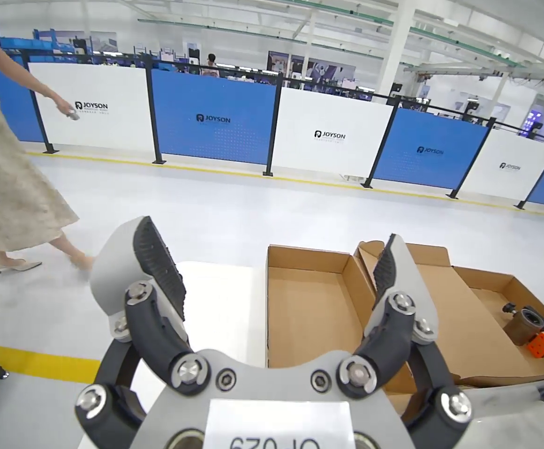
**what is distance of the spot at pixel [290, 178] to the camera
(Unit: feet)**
Looks like 9.5 ft.

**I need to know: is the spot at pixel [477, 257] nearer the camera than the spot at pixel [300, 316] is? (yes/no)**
no

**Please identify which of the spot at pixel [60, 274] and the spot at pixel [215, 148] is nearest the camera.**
The spot at pixel [60, 274] is closest.

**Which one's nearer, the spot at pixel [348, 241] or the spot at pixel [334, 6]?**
The spot at pixel [348, 241] is closest.

